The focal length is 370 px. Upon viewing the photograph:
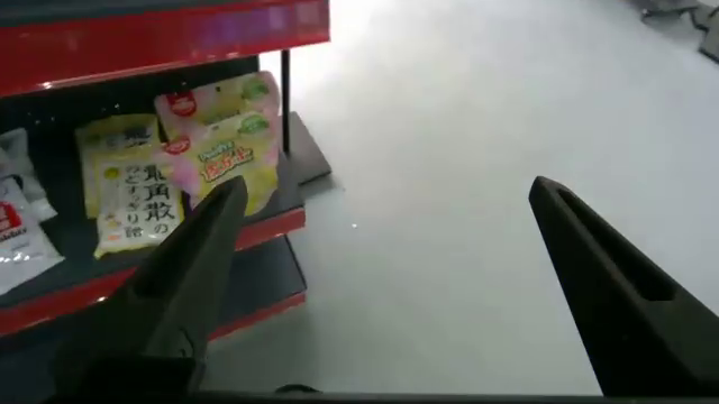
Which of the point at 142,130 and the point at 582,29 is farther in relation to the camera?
the point at 582,29

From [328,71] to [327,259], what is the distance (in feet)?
2.805

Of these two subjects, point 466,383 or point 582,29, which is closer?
point 466,383

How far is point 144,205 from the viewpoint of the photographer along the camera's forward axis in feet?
1.979

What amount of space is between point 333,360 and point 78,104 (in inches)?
32.69

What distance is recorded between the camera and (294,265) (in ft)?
3.362

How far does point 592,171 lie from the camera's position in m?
1.459

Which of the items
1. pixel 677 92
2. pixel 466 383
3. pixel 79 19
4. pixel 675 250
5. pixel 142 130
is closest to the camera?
pixel 79 19

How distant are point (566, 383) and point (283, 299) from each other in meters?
0.840

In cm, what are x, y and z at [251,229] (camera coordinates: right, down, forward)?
(-19.3, 4.9, 64.9)

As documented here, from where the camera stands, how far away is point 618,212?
4.500ft

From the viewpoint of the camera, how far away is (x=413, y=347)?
3.483 ft

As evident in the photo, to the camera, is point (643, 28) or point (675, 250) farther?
point (643, 28)

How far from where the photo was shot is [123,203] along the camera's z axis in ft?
1.954

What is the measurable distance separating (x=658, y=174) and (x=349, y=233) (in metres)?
1.281

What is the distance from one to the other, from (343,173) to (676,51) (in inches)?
75.40

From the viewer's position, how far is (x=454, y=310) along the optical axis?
1.127 m

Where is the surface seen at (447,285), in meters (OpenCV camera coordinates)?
(0.273, 0.265, 1.164)

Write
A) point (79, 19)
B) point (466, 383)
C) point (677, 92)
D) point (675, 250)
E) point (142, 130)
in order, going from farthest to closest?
point (677, 92), point (675, 250), point (466, 383), point (142, 130), point (79, 19)

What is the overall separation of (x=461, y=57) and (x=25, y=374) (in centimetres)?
185.1

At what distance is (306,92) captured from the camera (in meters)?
1.501

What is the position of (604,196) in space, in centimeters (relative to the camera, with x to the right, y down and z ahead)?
(92.3, -1.8, 140.1)

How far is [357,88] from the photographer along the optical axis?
5.091 ft
